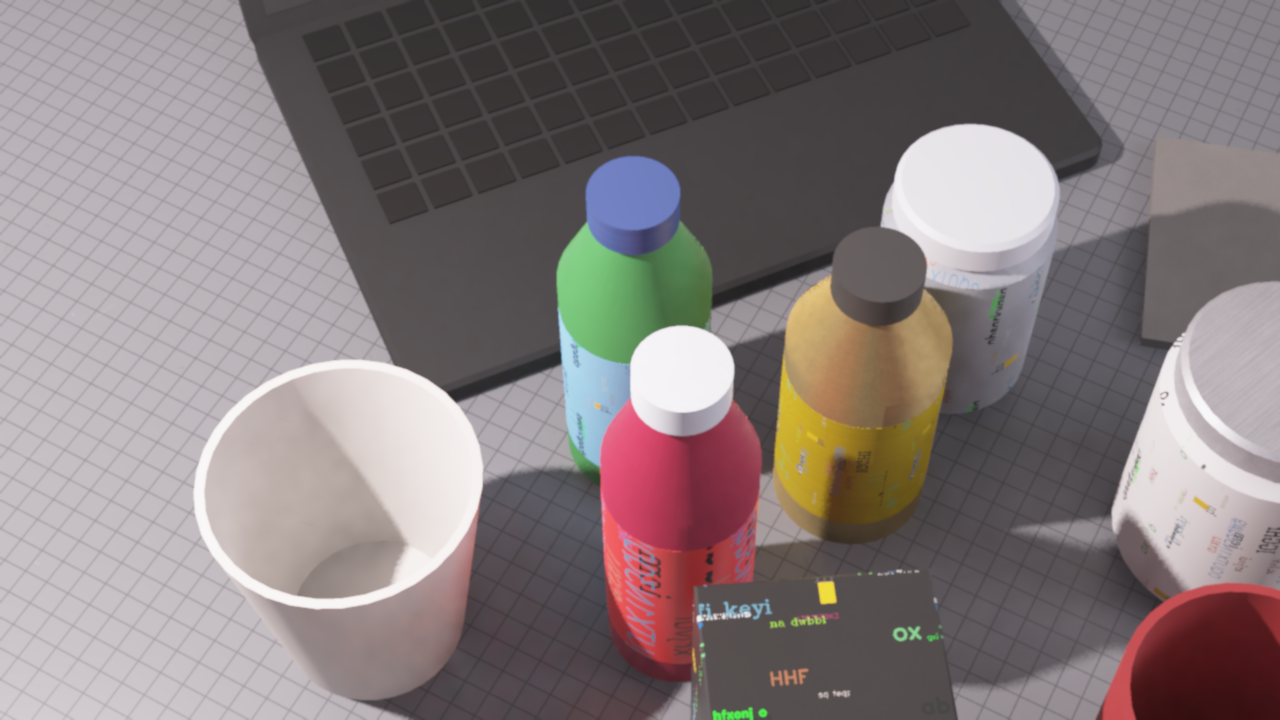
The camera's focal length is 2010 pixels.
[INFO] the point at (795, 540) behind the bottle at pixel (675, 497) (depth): 13.0 centimetres
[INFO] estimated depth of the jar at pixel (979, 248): 67.9 centimetres
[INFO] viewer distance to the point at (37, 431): 76.5 centimetres
